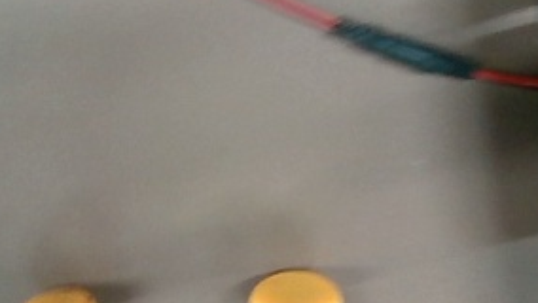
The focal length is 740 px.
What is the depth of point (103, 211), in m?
0.32
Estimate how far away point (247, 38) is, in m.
0.29
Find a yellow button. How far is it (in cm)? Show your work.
Location: (294, 302)
Endpoints: (249, 302), (341, 302)
Size in the image = 341 - 249 = 92 px
Real size ~ 3.9 cm
Distance from the camera = focal length * real size / size in the image = 740 * 3.9 / 92 = 31.4 cm
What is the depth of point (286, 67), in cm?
29.6
